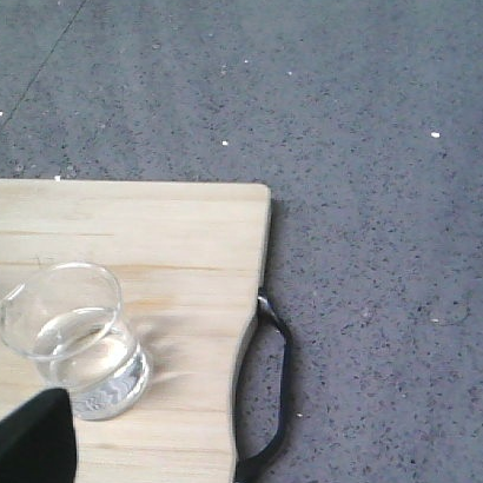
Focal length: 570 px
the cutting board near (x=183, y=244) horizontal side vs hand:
Left.
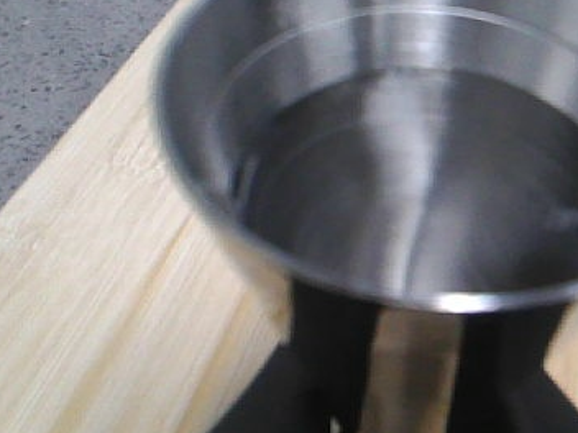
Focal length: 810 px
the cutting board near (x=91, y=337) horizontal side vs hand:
Left.
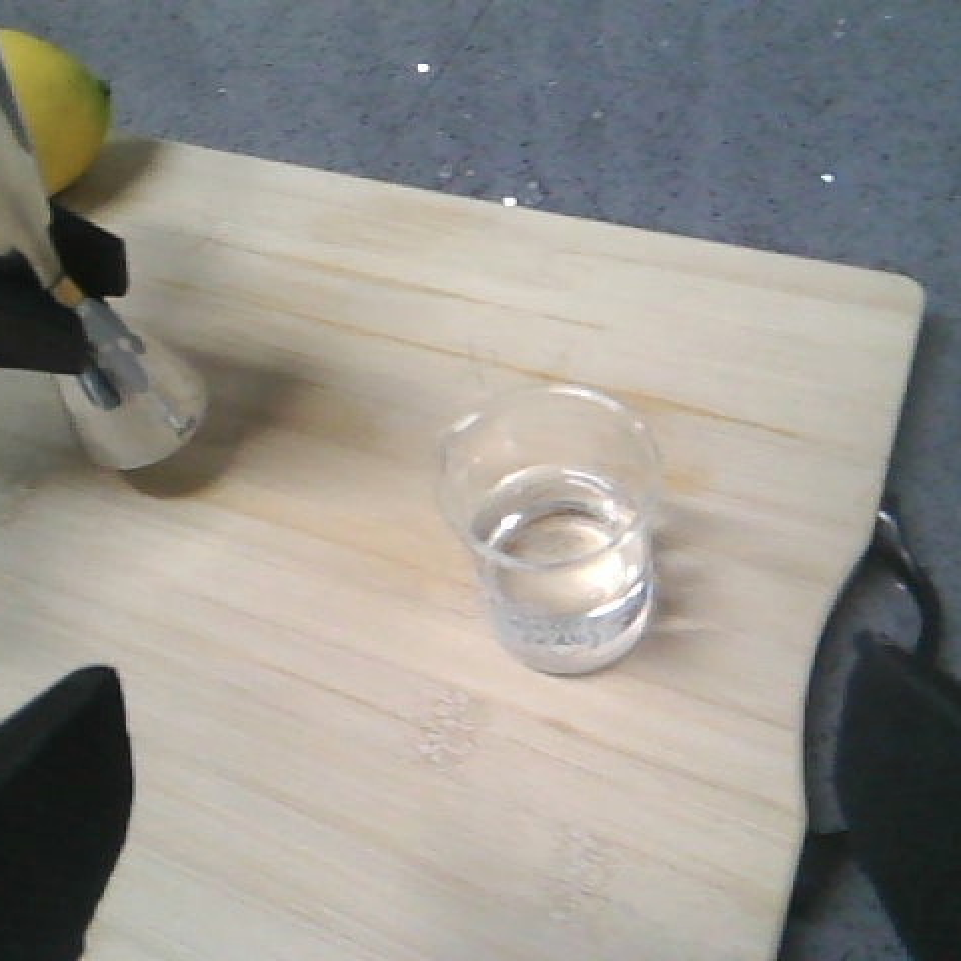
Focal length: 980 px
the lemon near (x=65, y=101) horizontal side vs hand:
Left.
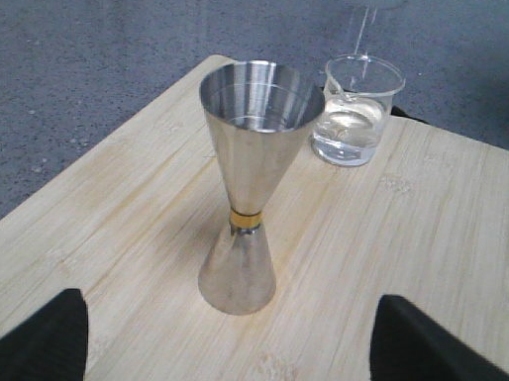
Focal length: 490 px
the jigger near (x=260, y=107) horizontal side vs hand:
Right.
